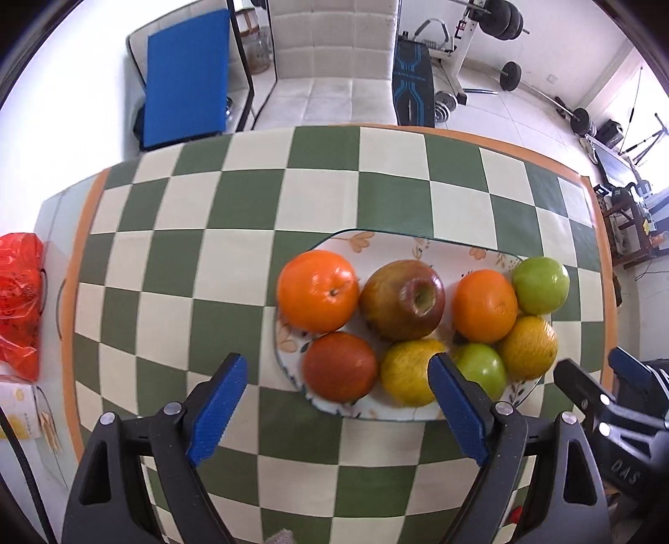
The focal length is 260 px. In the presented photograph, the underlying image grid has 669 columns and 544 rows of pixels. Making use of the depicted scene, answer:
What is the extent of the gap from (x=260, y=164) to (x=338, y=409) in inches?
10.32

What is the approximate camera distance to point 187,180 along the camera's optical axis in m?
0.259

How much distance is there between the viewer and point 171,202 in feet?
0.832

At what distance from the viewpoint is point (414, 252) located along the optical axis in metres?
0.221

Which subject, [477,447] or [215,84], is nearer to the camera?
[477,447]

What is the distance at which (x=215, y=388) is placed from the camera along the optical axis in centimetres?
8.5

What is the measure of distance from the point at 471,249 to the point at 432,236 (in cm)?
4.4

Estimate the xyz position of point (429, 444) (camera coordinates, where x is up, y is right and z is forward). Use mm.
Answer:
(-158, 92, 206)

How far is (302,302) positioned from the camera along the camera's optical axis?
0.173 m

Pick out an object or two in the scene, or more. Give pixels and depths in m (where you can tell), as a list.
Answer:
- blue panel (183, 75)
- red apple (403, 299): 0.167 m
- red plastic bag (18, 301)
- big green apple (540, 285): 0.168 m
- floral plate (359, 245): 0.221 m
- white padded seat (330, 75): 0.660 m

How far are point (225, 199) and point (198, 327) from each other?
0.138 meters

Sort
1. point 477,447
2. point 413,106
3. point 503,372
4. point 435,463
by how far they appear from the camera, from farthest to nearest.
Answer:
point 413,106, point 435,463, point 503,372, point 477,447

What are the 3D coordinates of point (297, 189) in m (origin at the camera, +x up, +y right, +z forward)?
(0.099, -0.041, 0.253)

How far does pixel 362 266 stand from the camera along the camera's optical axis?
226mm

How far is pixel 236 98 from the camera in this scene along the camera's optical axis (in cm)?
65.6

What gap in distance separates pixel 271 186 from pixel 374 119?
0.550 meters

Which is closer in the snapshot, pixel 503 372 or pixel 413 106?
pixel 503 372

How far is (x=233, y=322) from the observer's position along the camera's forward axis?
229 millimetres
